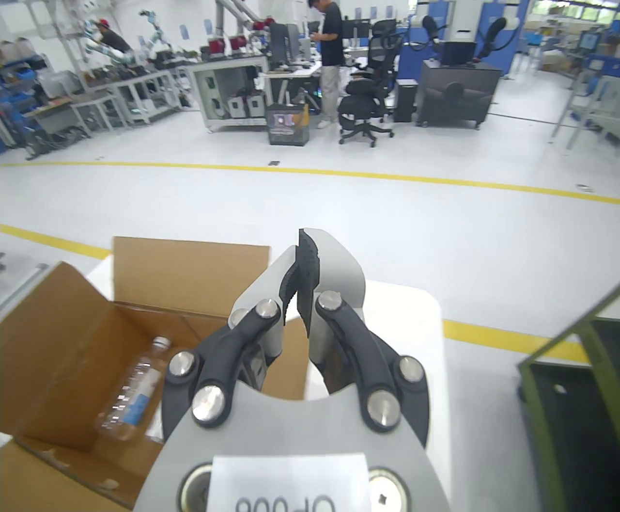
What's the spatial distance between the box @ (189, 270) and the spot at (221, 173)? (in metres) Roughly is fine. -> They're about 2.3 m apart.
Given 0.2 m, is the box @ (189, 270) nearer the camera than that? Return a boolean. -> false
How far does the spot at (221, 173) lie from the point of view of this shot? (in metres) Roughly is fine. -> Somewhere near 2.5 m.
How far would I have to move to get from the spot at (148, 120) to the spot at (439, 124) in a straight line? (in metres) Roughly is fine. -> Roughly 4.9 m in a straight line.
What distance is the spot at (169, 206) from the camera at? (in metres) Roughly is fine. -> Around 2.1 m.
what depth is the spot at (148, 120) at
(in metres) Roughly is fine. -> The spot at (148, 120) sits about 4.1 m away.
